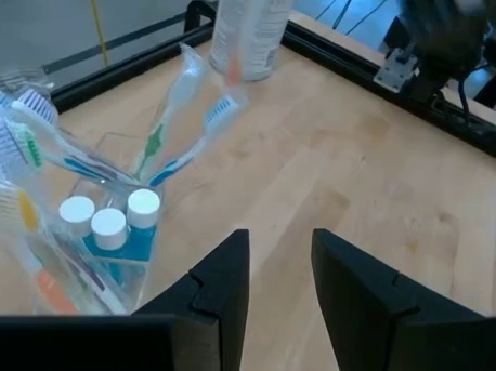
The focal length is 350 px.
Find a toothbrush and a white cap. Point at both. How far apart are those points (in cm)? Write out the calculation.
Toothbrush: at (223, 113), depth ≈ 22.9 cm
White cap: at (143, 198), depth ≈ 25.1 cm
Offset across the image ≈ 8.2 cm
Depth offset = 25.1 - 22.9 = 2.2 cm
Distance = √(offset across the image² + depth offset²) = √(8.2² + 2.2²) = 8.5 cm
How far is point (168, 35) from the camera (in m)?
2.21
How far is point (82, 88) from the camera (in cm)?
43.6
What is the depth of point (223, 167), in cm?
42.5
